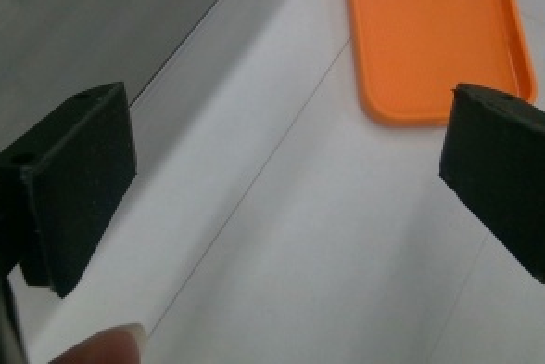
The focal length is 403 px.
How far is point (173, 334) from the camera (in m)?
0.15
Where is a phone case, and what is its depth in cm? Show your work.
Location: (429, 12)
Edges: (350, 27), (516, 6)
Size in the image = sqrt((516 - 350)^2 + (27 - 6)^2) = 167 px
Physical size ≈ 7.9 cm
Distance from the camera = focal length * physical size / size in the image = 403 * 7.9 / 167 = 19.1 cm
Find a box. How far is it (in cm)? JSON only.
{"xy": [54, 21], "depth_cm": 18.8}
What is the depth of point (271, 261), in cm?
15.9
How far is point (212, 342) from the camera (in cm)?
15.0
